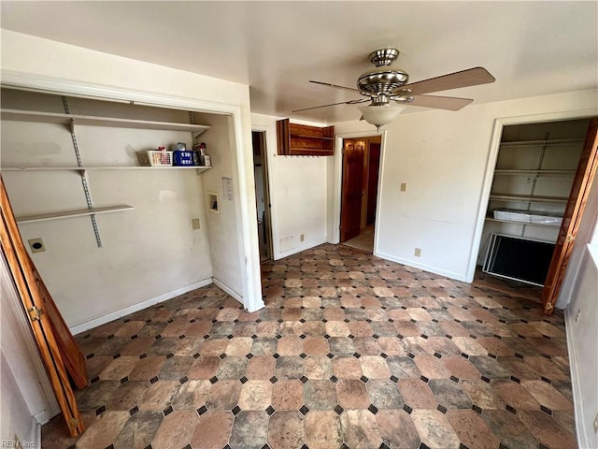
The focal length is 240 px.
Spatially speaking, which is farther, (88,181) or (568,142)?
(568,142)

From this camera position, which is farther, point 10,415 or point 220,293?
point 220,293

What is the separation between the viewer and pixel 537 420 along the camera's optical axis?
146 cm

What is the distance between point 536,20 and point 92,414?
3.28 metres

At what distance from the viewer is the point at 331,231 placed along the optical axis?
15.3 ft

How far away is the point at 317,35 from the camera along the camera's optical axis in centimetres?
122

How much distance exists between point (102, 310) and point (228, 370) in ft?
5.05

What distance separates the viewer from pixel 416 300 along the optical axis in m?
2.73

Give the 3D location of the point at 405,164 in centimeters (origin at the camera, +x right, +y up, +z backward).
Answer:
(153, 86, -340)

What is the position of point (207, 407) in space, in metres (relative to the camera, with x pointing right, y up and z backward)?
(-0.60, -1.21, -1.58)

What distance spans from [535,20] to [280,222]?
325cm

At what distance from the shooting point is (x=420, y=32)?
1196mm

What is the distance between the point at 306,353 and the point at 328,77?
2218 millimetres

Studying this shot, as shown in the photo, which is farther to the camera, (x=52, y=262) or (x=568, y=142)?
(x=568, y=142)

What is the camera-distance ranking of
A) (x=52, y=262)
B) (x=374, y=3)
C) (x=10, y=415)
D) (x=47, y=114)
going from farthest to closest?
(x=52, y=262) > (x=47, y=114) > (x=10, y=415) > (x=374, y=3)

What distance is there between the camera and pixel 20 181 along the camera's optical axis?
1.84m

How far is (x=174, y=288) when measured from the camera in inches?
112

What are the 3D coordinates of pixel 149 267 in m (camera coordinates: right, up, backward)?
(-1.65, -0.48, -2.62)

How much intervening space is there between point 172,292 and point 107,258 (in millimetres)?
773

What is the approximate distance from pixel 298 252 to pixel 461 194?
256 cm

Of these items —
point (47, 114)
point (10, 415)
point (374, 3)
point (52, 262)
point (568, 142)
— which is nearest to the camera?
point (374, 3)

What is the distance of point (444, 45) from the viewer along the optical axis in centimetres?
134

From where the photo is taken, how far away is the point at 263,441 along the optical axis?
4.52 ft
